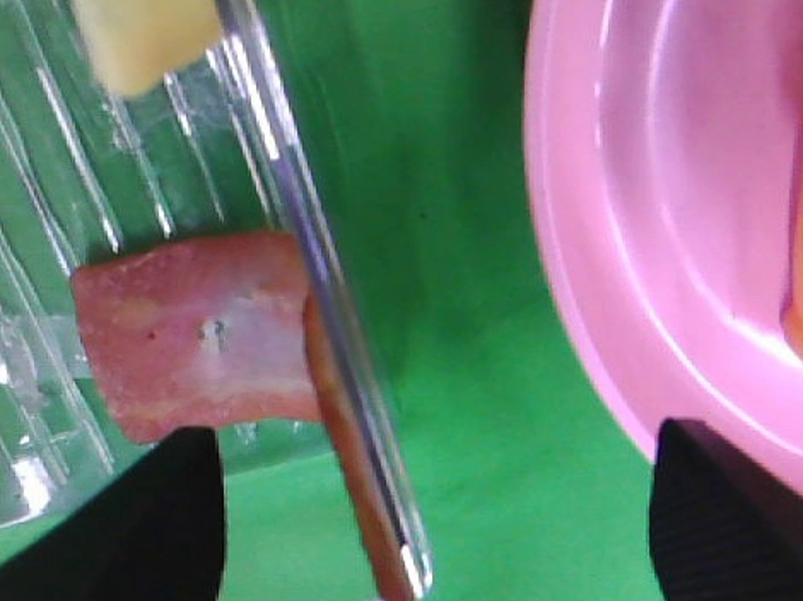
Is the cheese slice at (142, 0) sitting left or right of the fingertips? Left
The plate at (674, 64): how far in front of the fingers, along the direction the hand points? About 2.1 in
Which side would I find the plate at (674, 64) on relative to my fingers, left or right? Right
